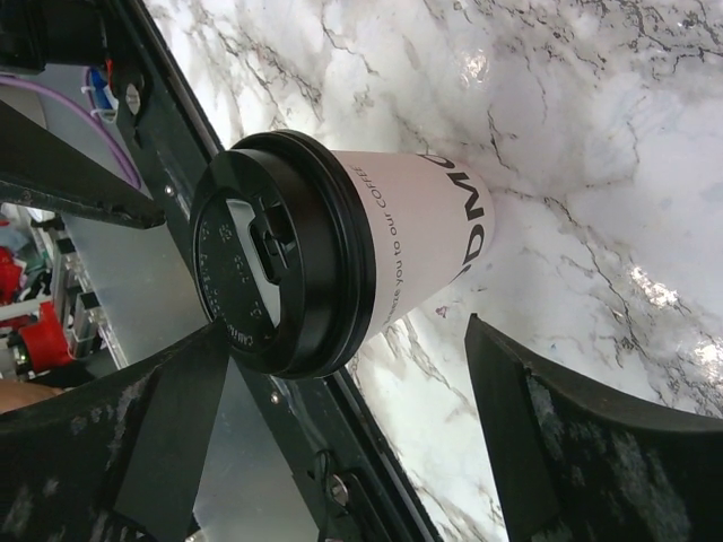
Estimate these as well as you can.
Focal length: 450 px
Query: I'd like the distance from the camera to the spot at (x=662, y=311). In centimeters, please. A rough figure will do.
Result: 18 cm.
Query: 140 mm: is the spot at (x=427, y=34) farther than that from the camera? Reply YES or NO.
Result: YES.
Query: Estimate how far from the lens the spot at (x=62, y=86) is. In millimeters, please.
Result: 621 mm.
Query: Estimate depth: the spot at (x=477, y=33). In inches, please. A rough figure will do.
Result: 8 in.
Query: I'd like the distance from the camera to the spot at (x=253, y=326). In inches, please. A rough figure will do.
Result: 6 in.
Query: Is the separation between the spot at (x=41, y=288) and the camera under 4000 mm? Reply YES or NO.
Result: YES.
